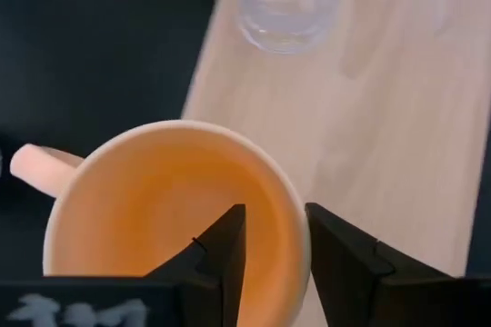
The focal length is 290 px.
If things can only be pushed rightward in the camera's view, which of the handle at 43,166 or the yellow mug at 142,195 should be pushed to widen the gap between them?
the yellow mug

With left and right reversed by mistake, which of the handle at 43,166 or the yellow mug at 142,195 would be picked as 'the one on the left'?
the yellow mug

